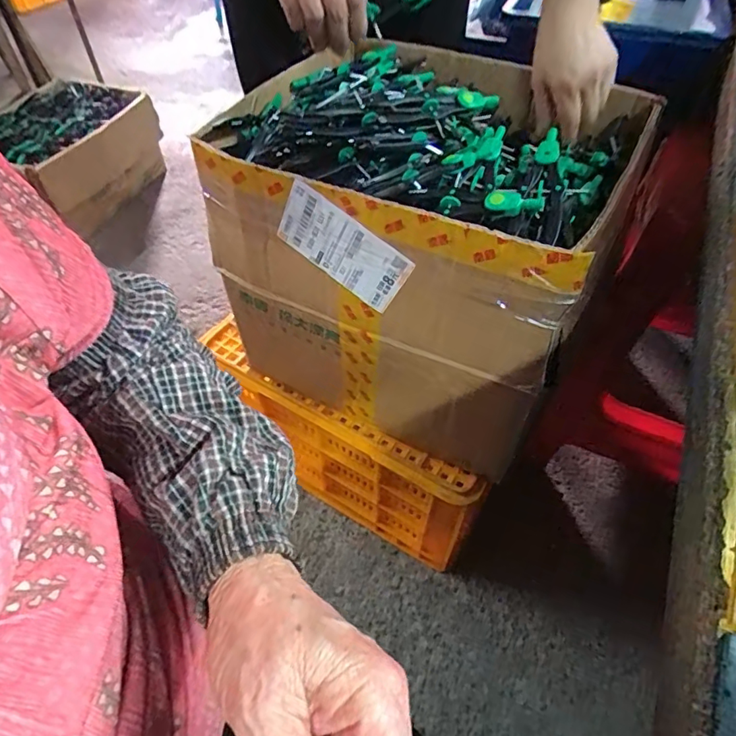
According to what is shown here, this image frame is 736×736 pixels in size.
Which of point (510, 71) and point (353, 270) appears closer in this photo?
point (353, 270)

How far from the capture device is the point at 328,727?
0.179 metres

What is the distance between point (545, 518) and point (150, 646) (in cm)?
80.0

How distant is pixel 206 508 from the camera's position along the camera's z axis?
232 mm

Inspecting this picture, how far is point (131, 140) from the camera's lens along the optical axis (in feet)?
5.155

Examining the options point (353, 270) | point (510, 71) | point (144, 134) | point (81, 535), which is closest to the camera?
point (81, 535)

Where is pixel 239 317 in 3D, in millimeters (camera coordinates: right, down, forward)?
(-169, -66, 663)

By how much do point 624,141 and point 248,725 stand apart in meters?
0.589

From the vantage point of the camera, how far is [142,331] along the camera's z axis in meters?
0.307

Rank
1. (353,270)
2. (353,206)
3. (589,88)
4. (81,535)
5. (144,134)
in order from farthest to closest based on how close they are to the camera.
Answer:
(144,134) → (589,88) → (353,270) → (353,206) → (81,535)

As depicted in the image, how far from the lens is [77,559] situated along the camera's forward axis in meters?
0.198

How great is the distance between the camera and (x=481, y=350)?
1.559 feet

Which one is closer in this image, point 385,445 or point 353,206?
point 353,206

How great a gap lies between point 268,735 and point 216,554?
7.2 centimetres

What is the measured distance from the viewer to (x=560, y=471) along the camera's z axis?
950 mm

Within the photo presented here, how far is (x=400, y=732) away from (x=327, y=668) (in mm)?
33

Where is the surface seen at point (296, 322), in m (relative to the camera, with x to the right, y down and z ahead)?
(-0.084, -0.053, 0.588)

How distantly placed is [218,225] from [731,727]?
55.3 centimetres

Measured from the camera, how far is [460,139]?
0.480 metres

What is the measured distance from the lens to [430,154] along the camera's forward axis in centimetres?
46.6

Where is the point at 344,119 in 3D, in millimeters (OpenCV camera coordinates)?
(-23, -245, 498)

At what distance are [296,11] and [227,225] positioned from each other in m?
0.207
